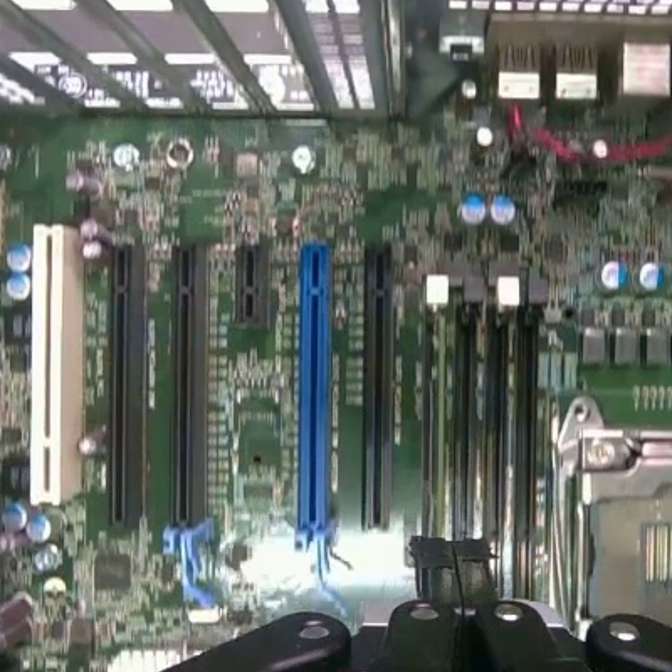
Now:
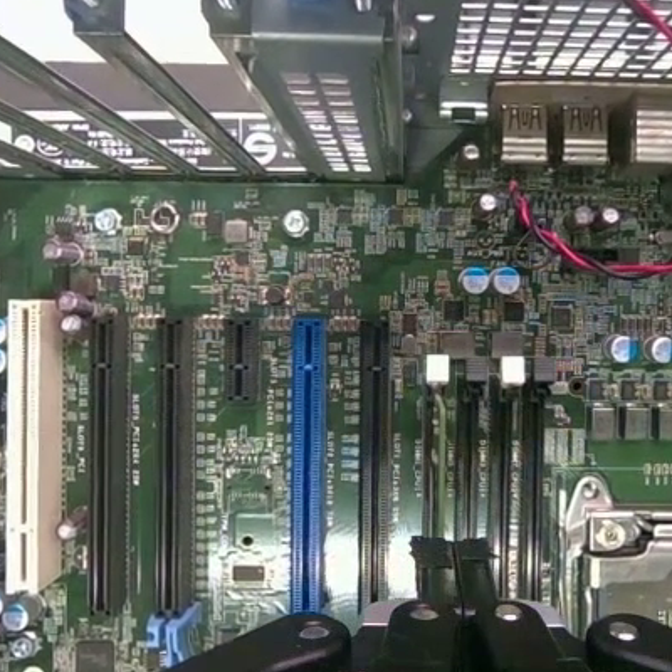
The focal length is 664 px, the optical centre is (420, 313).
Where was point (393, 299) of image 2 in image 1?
[396, 231]
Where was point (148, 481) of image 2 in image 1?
[163, 403]
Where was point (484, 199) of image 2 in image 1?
[481, 133]
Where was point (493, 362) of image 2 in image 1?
[489, 288]
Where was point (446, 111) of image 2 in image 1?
[445, 47]
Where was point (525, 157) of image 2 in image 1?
[519, 92]
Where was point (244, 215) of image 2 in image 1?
[255, 151]
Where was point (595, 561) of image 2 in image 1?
[587, 477]
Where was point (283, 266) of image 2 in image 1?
[291, 199]
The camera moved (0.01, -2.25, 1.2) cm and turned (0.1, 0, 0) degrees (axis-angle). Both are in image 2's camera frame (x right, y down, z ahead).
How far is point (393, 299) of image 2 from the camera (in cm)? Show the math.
Match in image 1: (396, 231)
Lens distortion: small
With the camera's turn undone = (396, 231) rotated by (-0.1, 0, 0) degrees = (396, 232)
Disparity in y = 232 - 299 = -67 px
Pixels from centre = 232 - 313 = -81 px
Depth = (focal length * move down - pixels from centre * move ahead) / disparity = (664 * (-2.25) - (-81) * 1.2) / (-67) = (-1494 - (-97.2)) / (-67) = -1396.8 / (-67) = 20.8 cm
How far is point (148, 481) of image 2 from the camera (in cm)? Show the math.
Match in image 1: (163, 403)
Lens distortion: small
With the camera's turn undone = (163, 403) rotated by (-0.1, 0, 0) degrees = (163, 404)
Disparity in y = 404 - 481 = -77 px
Pixels from centre = 404 - 313 = 91 px
Depth = (focal length * move down - pixels from centre * move ahead) / disparity = (664 * (-2.25) - 91 * 1.2) / (-77) = (-1494 - 109.2) / (-77) = -1603.2 / (-77) = 20.8 cm
